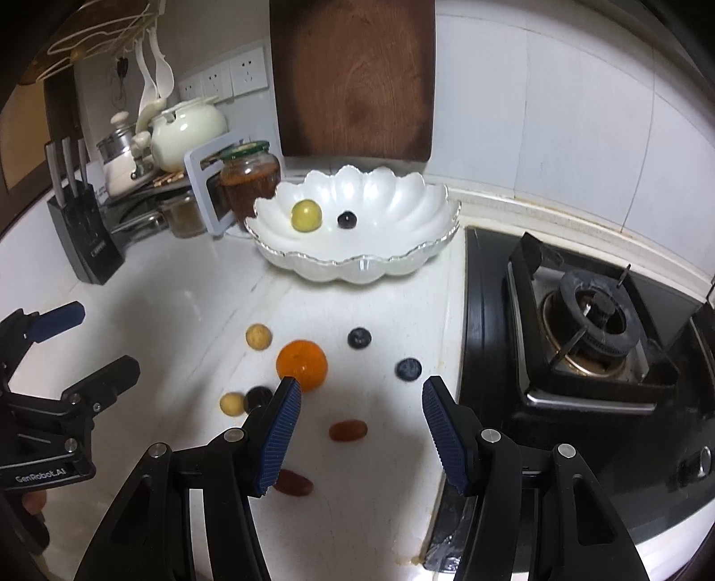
> 16 cm: is point (223, 359) farther than that from the camera?
A. Yes B. No
A.
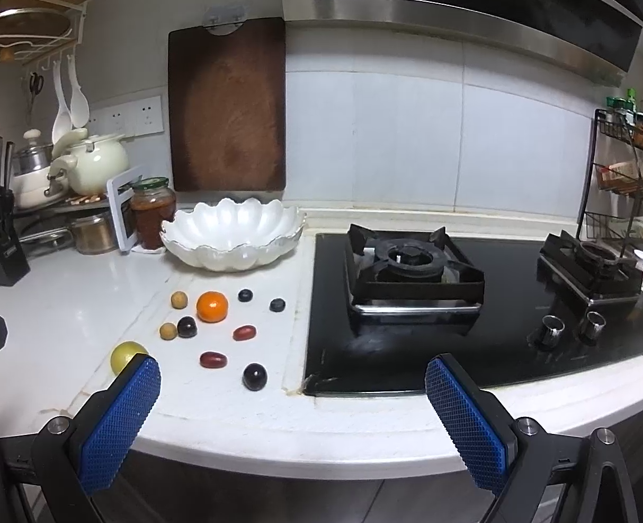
> 50 cm: is point (77, 407) farther than that from the camera?
A. Yes B. No
B.
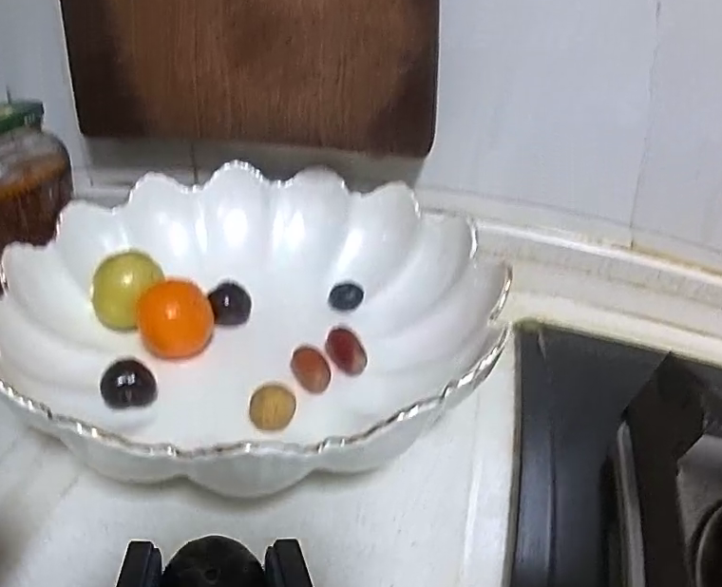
> 80 cm: is point (270, 130) farther than that from the camera?
A. Yes B. No
B.
